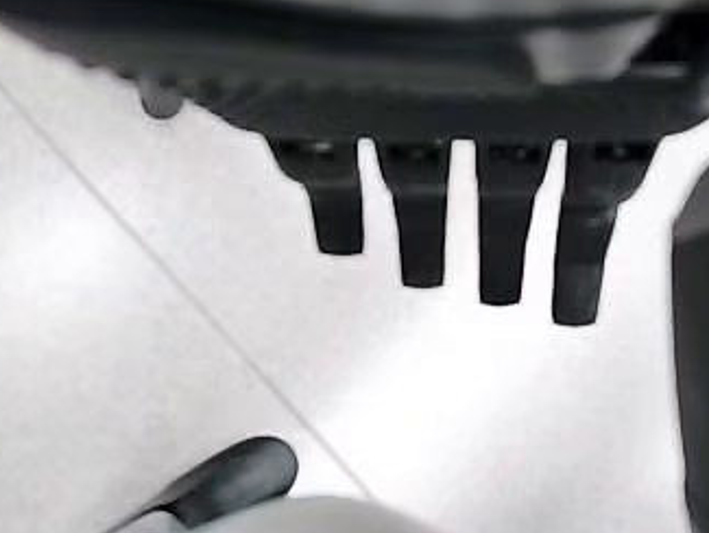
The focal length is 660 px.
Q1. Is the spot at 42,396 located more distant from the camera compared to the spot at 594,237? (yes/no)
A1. Yes

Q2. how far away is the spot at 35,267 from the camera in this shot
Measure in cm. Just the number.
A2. 57.9

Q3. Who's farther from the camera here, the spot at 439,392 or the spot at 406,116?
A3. spot at 439,392

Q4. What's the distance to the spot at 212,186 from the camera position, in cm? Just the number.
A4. 61.8

